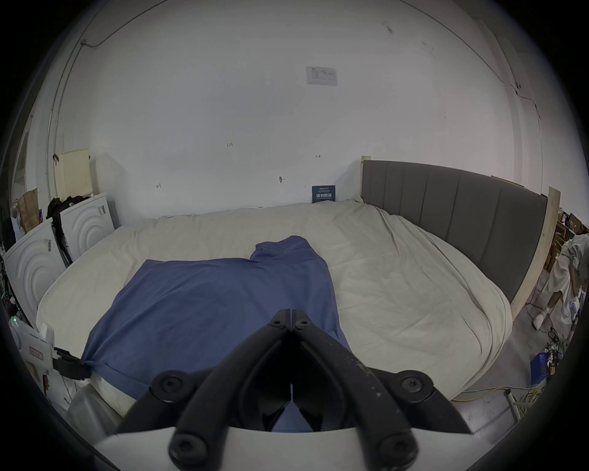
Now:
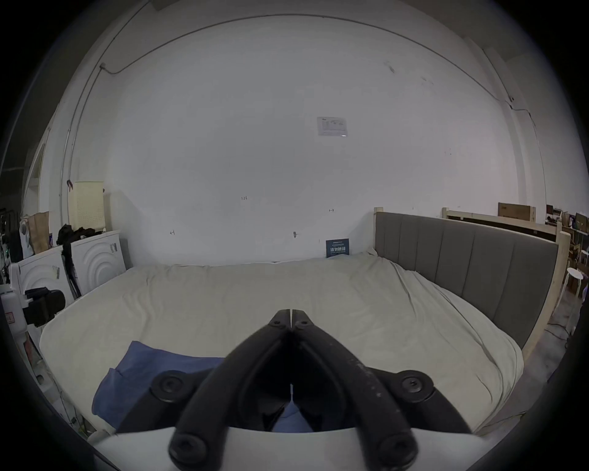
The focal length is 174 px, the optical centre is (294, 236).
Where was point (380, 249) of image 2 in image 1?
[366, 197]
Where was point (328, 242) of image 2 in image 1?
[314, 188]
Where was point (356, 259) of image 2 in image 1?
[341, 204]
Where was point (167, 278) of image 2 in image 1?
[154, 229]
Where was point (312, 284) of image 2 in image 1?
[296, 222]
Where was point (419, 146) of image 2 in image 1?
[412, 104]
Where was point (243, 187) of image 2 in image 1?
[228, 134]
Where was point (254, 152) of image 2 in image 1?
[240, 100]
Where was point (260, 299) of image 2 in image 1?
[243, 235]
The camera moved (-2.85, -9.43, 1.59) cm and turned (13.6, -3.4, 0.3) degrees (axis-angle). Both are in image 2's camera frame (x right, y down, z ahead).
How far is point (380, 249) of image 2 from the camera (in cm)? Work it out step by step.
Same point in image 1: (366, 197)
Lens distortion: too large to triangulate
Depth by eye ≈ 105.8 cm
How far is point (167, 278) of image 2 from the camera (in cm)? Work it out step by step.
Same point in image 1: (154, 229)
Lens distortion: too large to triangulate
Depth by eye ≈ 86.9 cm
